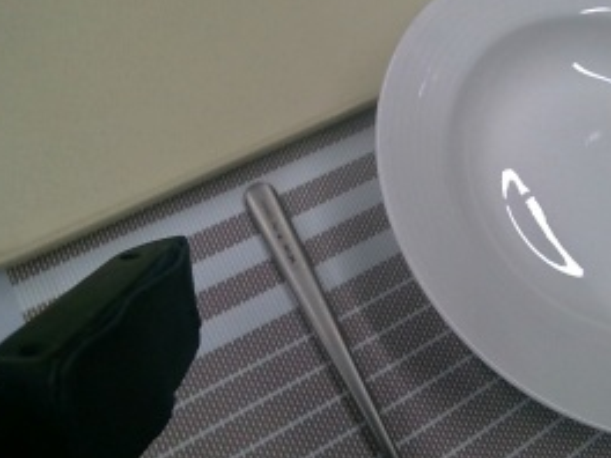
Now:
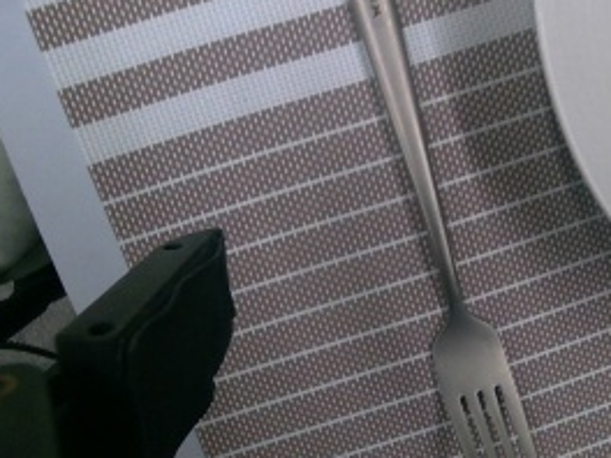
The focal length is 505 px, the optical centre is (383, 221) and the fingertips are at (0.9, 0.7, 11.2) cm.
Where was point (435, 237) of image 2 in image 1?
[373, 424]
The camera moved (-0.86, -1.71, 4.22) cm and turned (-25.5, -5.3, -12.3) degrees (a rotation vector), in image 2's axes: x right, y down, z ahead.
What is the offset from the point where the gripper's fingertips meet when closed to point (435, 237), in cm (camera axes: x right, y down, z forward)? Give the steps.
In image 1: (373, 424)
Lens distortion: small
Without the rotation = (373, 424) rotated by (25.5, 5.3, 12.3) degrees = (403, 189)
Disparity in y = 189 − 237 = -48 px
Pixels from centre = 189 − 221 = -32 px
Depth = (focal length × move down − pixels from centre × move ahead) / disparity = (505 × (-1.71) − (-32) × 4.22) / (-48) = (-863.55 − (-135.04)) / (-48) = -728.51 / (-48) = 15.2 cm
Right of the camera = (x − centre x) × depth / focal length = (435 − 383) × 15.2 / 505 = 1.6 cm
Down from the camera = (y − centre y) × depth / focal length = (237 − 221) × 15.2 / 505 = 0.5 cm
Offset = (right, down, depth) − fingertips = (1.6, 0.5, 15.2) − (0.9, 0.7, 11.2) = (0.7, -0.2, 4.0) cm
If I closed now, would that point be between the fingertips? no
